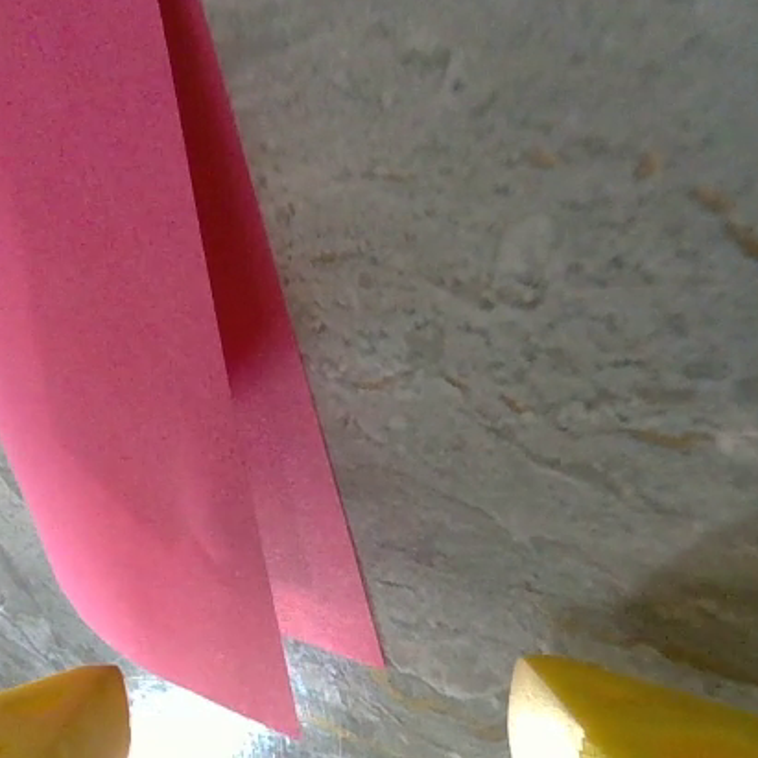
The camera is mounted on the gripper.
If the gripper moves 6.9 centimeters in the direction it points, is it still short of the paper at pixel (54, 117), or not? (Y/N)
N
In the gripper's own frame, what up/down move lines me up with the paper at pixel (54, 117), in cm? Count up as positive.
6.8
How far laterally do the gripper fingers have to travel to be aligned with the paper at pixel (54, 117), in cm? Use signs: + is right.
-4.0
